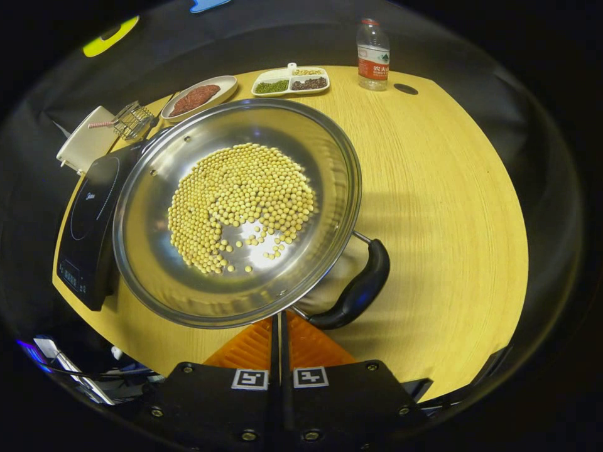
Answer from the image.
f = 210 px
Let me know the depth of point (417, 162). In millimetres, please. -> 240mm.
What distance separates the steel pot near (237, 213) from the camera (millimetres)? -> 205mm.
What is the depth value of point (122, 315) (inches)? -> 8.0in.
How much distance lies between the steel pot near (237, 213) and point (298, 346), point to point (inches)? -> 6.3in.
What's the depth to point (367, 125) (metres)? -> 0.274m.
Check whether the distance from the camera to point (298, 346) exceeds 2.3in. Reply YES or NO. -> YES.
